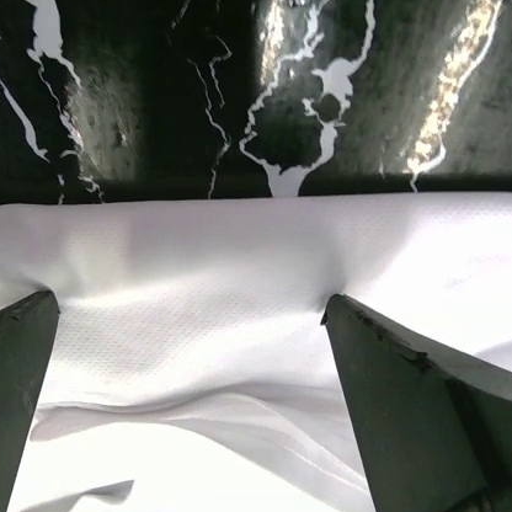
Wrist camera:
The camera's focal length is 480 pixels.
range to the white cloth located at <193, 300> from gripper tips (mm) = 12
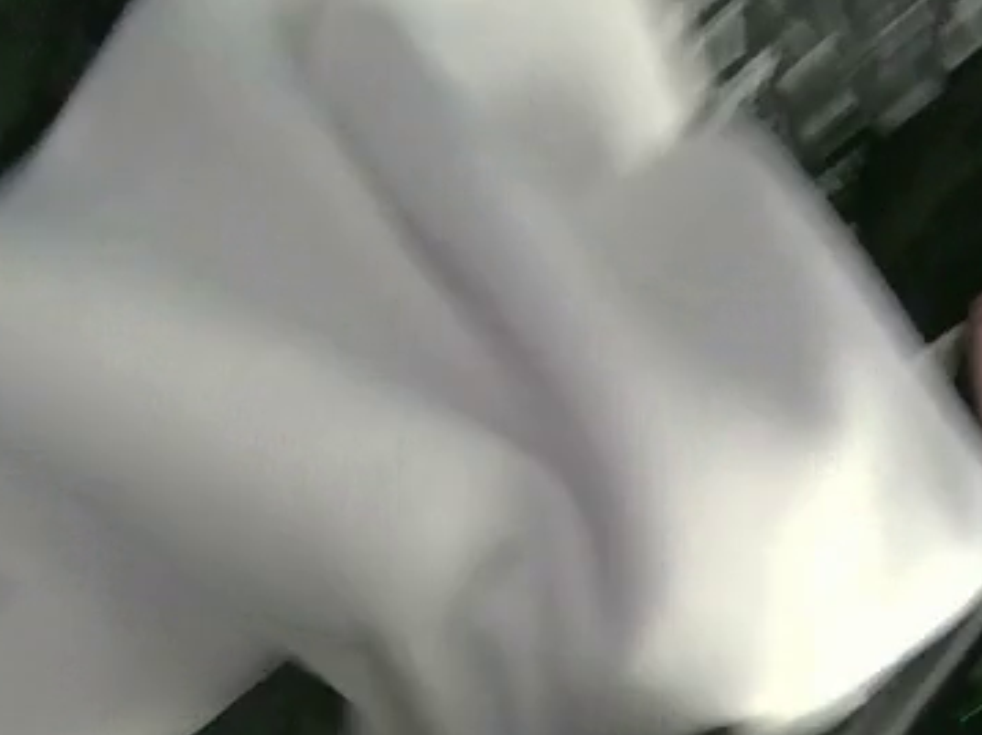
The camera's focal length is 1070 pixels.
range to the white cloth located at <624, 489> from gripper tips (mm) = 36
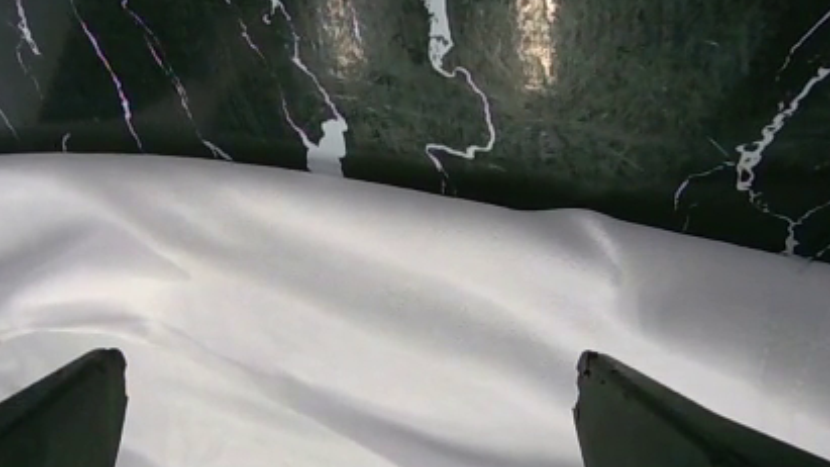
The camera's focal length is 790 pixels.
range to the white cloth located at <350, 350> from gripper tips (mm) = 84
